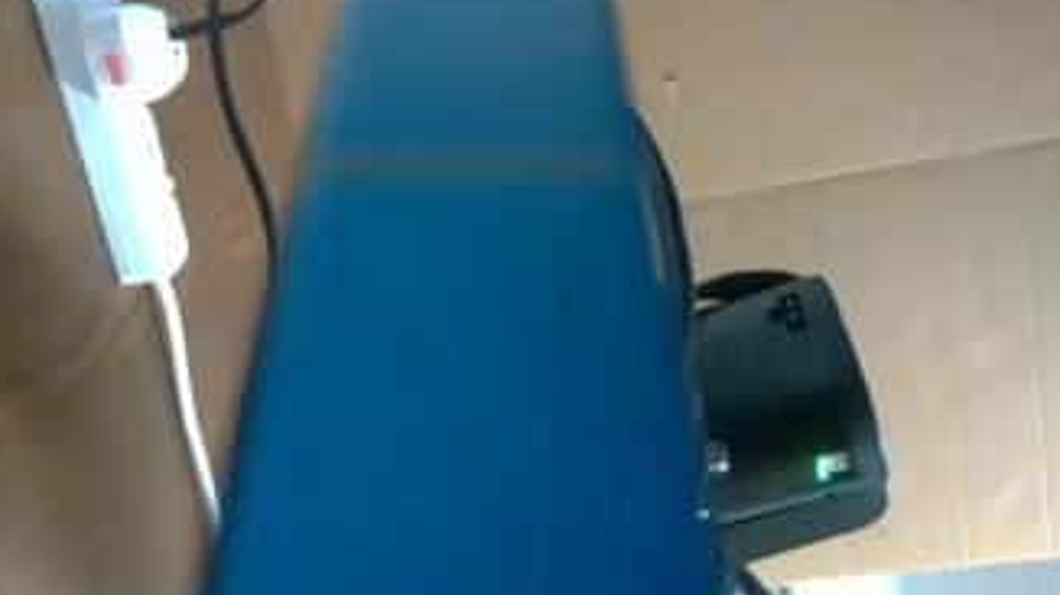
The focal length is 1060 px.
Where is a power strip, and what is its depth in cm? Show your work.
Pixel: (118, 63)
Opposite edges: (65, 108), (183, 71)
Size in the image = sqrt((183 - 65)^2 + (108 - 71)^2) = 124 px
Actual size ≈ 6.6 cm
Depth = focal length * actual size / size in the image = 1060 * 6.6 / 124 = 56.4 cm
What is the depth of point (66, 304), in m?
0.539
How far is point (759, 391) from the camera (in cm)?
26.9
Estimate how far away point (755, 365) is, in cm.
27.3
